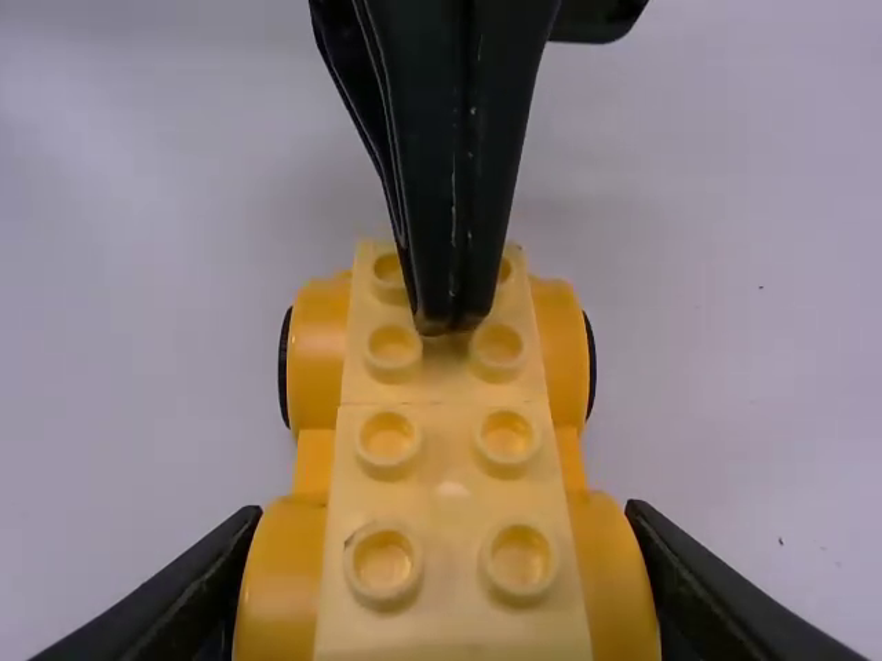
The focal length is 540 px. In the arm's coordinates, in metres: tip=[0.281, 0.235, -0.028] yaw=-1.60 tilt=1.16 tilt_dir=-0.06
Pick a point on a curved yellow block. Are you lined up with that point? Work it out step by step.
Curved yellow block: pixel (283, 568)
Where the gripper would land, going straight down: (446, 534)
Error right in the picture: about -0.023 m
Error up in the picture: about -0.013 m
Picture right, in the arm's axes = (cos(yaw), sin(yaw)) = (cos(-1.60), sin(-1.60)) = (-0.029, -1.000)
Picture up, in the arm's axes = (-sin(yaw), cos(yaw)) = (1.000, -0.029)
Move = error right * picture right + error up * picture up = -0.023 * (-0.029, -1.000) + (-0.013) * (1.000, -0.029) = (-0.012, 0.023) m
Target = tip + move = (0.281, 0.235) + (-0.012, 0.023) = (0.269, 0.258) m
Length of the move = sqrt((-0.012)^2 + 0.023^2) = 0.026 m
Lined up (within 0.02 m)? 0.026 >= 0.02, so no
